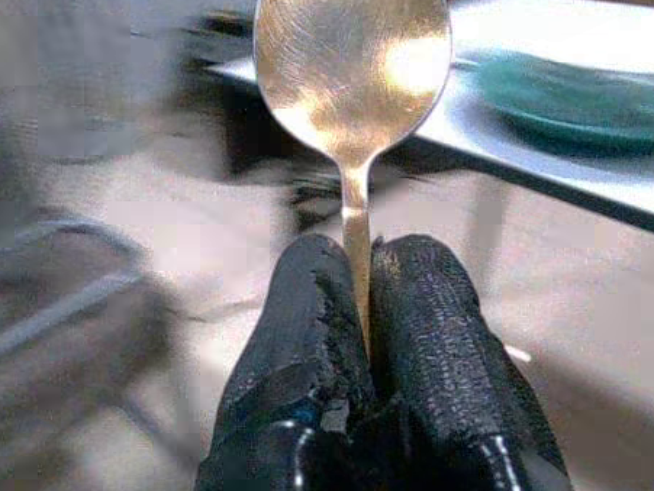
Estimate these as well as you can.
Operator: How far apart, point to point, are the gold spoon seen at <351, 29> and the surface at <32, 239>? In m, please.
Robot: 0.769 metres
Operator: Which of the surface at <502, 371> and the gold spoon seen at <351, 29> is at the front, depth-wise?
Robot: the surface at <502, 371>
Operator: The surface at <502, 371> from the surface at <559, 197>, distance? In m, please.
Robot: 0.386 metres
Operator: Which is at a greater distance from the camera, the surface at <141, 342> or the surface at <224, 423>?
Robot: the surface at <141, 342>
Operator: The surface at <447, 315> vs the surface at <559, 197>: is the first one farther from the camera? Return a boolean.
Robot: false
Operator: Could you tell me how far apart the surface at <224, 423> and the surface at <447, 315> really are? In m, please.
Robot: 0.029 metres
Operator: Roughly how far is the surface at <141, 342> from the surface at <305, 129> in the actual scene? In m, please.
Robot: 0.758 metres
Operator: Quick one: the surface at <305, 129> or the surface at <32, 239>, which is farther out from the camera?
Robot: the surface at <32, 239>
